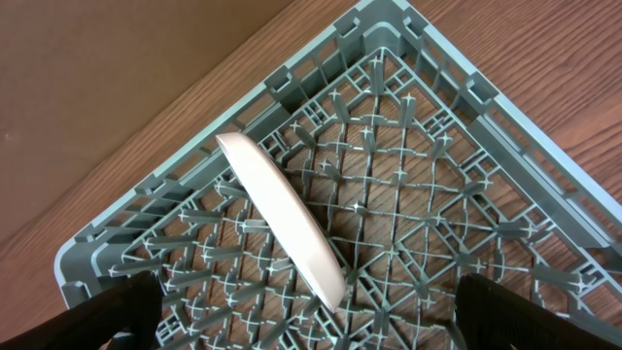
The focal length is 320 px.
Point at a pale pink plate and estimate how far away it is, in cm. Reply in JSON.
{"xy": [282, 219], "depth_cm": 20.3}
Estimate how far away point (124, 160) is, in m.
0.486
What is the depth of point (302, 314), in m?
0.346
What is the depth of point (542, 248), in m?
0.328
